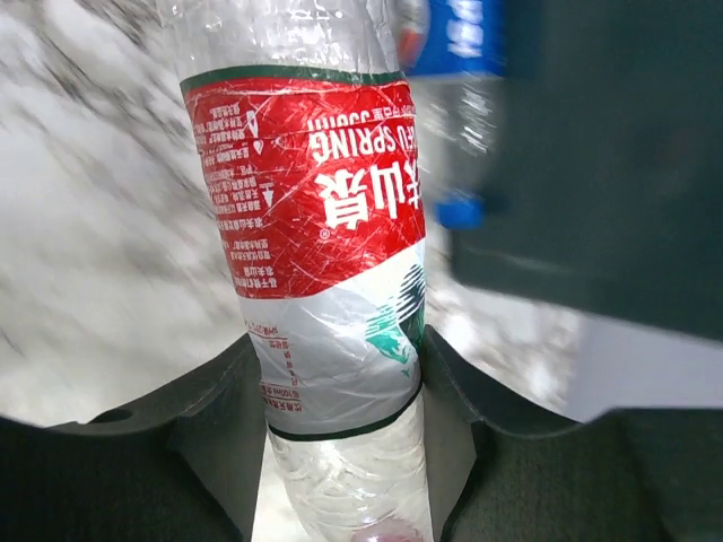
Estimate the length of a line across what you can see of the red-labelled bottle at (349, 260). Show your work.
Physical size ≈ 5.0 cm
Endpoints: (233, 284), (423, 246)
Size in pixels = √((423 - 233)² + (284 - 246)²) = 194 px
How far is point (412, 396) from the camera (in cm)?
12.2
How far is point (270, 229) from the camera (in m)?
0.097
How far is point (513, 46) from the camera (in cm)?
28.4
